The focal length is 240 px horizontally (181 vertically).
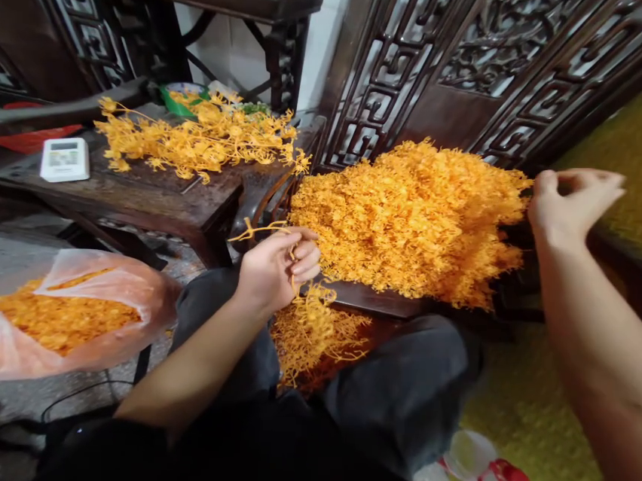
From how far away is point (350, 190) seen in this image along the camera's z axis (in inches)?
20.25

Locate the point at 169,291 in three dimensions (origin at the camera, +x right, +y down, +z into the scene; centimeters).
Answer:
(-39.8, 17.6, 58.7)

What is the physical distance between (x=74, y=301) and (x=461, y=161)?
0.853 meters

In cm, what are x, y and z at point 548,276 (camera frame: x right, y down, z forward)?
(29.3, 6.3, 32.4)

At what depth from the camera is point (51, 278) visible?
462 millimetres

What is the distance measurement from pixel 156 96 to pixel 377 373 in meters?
0.867

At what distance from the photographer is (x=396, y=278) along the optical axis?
53.0cm

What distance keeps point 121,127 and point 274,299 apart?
0.447 metres

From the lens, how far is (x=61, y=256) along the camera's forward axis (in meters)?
0.484

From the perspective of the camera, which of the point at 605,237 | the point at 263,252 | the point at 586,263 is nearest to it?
the point at 263,252

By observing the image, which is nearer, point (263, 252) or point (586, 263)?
point (263, 252)

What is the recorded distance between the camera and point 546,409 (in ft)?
1.584

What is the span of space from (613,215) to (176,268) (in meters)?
1.134

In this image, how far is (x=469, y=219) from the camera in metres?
0.468

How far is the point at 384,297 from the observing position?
1.720ft

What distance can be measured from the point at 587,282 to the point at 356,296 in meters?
0.350

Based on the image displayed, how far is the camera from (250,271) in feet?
0.743

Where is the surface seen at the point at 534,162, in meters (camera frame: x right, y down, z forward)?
(0.521, -0.250, 0.627)

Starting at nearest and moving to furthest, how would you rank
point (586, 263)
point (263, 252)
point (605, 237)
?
point (263, 252) < point (586, 263) < point (605, 237)

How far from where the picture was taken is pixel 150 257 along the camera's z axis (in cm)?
73.1

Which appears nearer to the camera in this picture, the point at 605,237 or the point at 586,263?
the point at 586,263

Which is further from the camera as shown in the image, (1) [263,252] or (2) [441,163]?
(2) [441,163]

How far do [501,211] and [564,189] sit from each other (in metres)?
0.179
